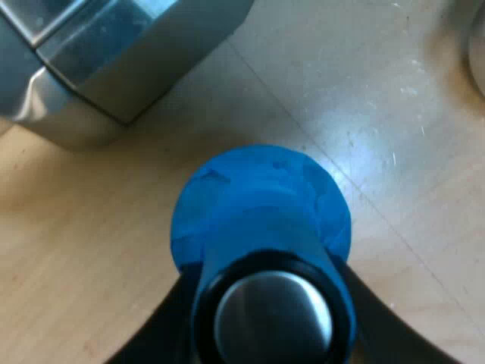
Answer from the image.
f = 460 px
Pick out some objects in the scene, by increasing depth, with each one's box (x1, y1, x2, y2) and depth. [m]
round metal object: [214, 271, 333, 364], 0.074 m
silver metal appliance: [0, 0, 253, 149], 0.130 m

